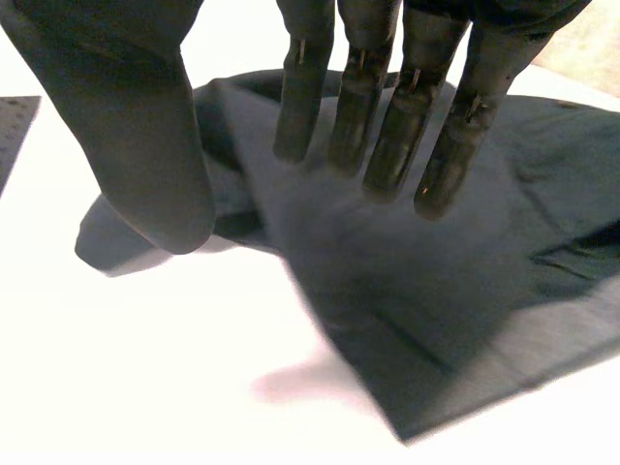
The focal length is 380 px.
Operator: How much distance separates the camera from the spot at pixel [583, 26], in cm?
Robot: ~71.6 cm
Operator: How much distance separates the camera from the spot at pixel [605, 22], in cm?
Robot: ~68.2 cm
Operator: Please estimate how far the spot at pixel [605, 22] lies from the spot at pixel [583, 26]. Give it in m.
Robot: ~0.039 m
